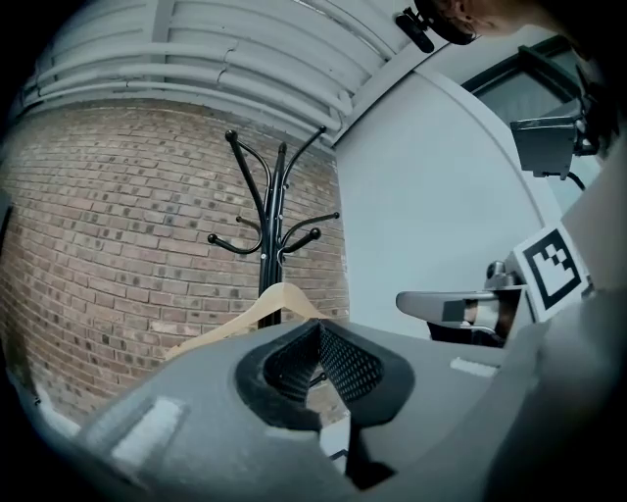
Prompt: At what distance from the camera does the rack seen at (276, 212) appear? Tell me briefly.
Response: The rack seen at (276, 212) has a depth from the camera of 339 mm.

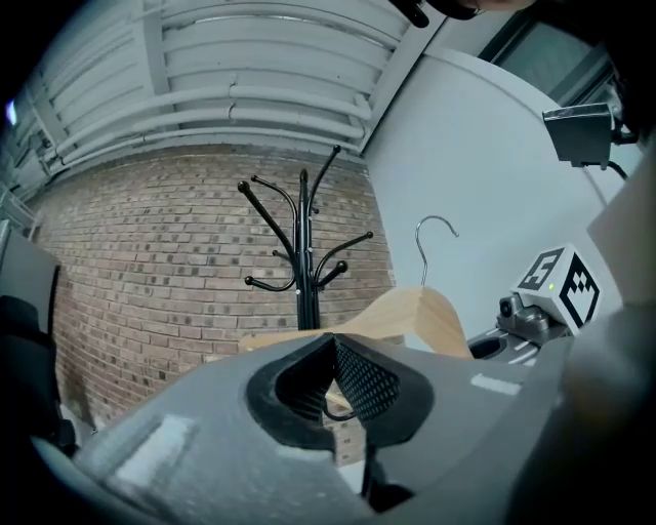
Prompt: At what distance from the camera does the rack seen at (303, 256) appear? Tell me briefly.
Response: The rack seen at (303, 256) has a depth from the camera of 350 mm.

